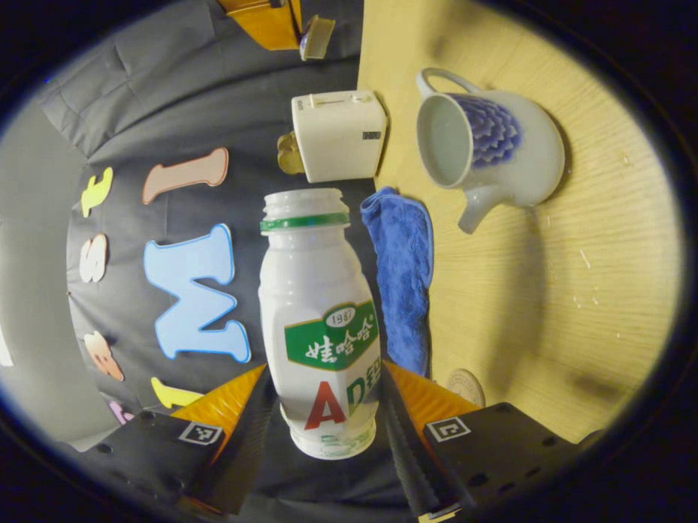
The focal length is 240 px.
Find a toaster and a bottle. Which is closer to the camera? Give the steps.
Toaster: at (337, 135), depth ≈ 34.0 cm
Bottle: at (318, 319), depth ≈ 8.6 cm
Compare the depths: 8.6 < 34.0
Closer: bottle
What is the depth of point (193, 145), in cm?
61.5
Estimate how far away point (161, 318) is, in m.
0.622
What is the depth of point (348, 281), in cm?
9.4
